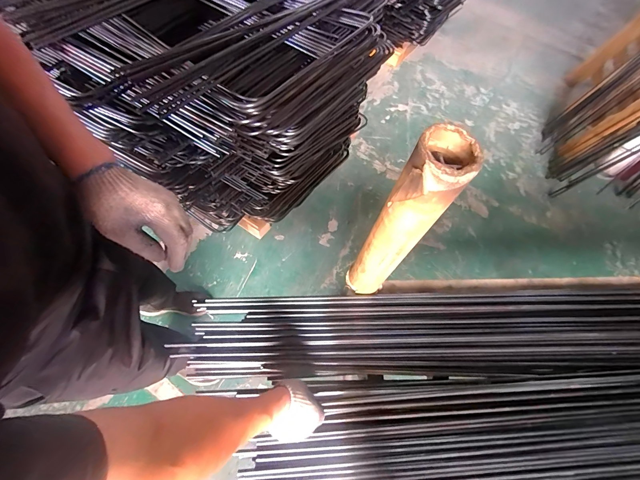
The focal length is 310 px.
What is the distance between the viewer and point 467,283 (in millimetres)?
865

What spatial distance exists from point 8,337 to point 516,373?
0.901 m

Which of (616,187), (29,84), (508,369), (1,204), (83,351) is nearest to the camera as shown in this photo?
(1,204)

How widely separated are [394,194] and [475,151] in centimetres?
11.9

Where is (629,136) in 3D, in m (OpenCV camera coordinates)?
(1.612, -0.538, 1.590)

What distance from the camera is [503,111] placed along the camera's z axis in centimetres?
216.8

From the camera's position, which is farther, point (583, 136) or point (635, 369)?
point (583, 136)

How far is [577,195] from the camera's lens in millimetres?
1817

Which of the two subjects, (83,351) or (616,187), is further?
(616,187)

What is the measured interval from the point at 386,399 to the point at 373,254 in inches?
13.69

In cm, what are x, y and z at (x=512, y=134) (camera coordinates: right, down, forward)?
(129.9, -71.2, 206.6)

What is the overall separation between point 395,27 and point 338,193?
1230 mm

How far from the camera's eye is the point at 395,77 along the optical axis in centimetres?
226.9

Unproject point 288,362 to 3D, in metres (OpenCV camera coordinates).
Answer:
(-0.074, 0.288, 0.717)

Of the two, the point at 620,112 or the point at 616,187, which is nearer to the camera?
the point at 620,112

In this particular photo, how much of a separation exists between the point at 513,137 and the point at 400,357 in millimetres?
1960

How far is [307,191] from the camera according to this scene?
1.483 meters

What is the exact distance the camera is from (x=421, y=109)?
2.109m

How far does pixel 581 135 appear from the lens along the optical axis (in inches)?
72.38

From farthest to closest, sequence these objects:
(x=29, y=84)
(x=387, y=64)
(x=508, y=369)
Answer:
(x=387, y=64) → (x=508, y=369) → (x=29, y=84)

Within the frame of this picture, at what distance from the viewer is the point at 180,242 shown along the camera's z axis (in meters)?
0.400

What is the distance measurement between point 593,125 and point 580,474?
6.352ft

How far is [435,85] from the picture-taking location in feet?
7.447
